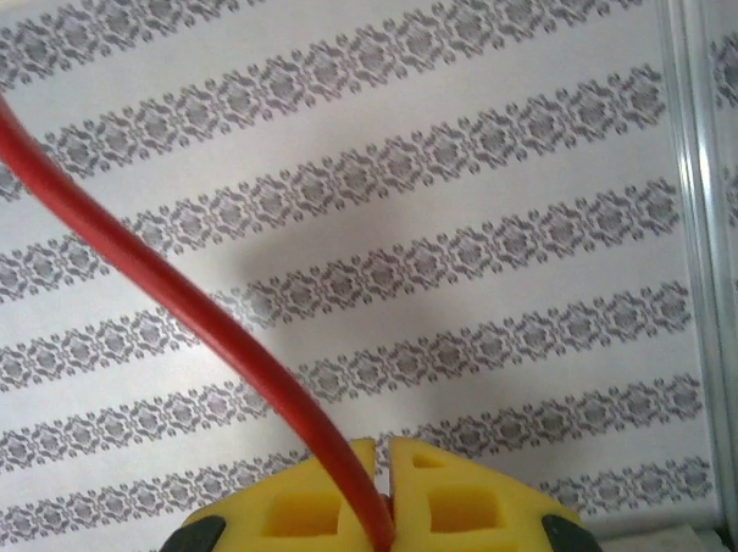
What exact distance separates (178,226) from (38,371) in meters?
0.342

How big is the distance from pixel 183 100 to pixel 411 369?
0.476 meters

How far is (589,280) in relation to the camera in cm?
62.5

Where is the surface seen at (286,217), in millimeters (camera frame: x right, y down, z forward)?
(-112, -79, 651)

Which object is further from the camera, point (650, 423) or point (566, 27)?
point (650, 423)

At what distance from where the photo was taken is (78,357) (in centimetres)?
73.2

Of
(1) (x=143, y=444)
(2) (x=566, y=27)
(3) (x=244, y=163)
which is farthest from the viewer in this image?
(1) (x=143, y=444)

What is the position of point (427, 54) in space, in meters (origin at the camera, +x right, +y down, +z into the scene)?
(0.071, -0.269, 0.583)

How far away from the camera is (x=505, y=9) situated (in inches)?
22.06

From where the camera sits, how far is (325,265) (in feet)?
2.168

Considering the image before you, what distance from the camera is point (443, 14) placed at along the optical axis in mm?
570

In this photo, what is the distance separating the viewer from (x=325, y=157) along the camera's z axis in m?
0.627

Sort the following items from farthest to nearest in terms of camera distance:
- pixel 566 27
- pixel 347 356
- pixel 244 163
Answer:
pixel 347 356
pixel 244 163
pixel 566 27

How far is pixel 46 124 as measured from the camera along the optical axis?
655 mm

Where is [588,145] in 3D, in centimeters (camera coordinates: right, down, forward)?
(26.9, -16.0, 58.4)

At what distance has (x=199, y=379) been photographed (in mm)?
721

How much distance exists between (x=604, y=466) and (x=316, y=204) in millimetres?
560

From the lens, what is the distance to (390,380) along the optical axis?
0.692m

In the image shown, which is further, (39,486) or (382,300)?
(39,486)

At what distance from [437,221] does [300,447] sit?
401 millimetres

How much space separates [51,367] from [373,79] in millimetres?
646

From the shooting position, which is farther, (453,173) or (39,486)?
(39,486)

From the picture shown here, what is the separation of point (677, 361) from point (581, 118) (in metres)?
0.350
